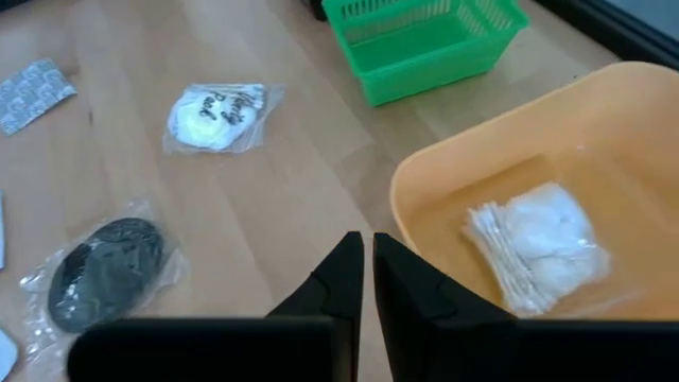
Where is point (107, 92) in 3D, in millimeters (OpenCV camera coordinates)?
(-260, -110, 386)

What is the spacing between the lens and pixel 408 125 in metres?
0.317

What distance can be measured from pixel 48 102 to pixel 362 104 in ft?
1.174

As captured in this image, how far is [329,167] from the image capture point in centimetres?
30.7

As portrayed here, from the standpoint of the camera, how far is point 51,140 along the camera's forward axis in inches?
14.27

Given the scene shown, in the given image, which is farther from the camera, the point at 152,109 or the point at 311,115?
the point at 152,109

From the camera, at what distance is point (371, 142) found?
1.027 feet

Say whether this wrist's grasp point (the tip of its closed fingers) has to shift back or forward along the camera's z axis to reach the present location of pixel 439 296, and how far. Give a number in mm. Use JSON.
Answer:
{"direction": "back", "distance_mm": 42}

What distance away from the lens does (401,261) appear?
84 mm

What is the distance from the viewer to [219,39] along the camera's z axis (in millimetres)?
405

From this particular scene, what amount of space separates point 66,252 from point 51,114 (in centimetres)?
18.2

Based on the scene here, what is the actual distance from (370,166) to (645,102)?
197 millimetres

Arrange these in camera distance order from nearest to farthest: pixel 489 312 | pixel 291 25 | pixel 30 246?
pixel 489 312 → pixel 30 246 → pixel 291 25

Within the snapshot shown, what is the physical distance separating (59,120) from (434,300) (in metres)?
0.458

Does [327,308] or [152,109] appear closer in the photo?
[327,308]

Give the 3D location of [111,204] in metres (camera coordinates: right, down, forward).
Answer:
(-0.208, 0.013, 0.315)

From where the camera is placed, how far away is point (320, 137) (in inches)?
12.70

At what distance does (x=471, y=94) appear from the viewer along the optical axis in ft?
1.066

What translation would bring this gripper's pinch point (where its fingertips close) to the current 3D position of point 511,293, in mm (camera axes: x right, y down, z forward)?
(101, 47, 110)

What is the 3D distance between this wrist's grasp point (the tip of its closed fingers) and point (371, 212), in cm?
17.3

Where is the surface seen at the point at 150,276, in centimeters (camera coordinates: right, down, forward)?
(-14.9, 6.8, 27.2)

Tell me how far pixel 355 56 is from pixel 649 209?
28.5cm

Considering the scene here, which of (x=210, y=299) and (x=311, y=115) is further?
(x=311, y=115)

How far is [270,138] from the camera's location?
32.9cm

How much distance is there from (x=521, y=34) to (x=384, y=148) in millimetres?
197

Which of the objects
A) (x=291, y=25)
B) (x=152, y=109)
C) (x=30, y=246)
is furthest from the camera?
(x=291, y=25)

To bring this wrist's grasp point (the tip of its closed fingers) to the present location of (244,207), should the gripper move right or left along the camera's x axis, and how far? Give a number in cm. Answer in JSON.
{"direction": "left", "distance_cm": 9.1}
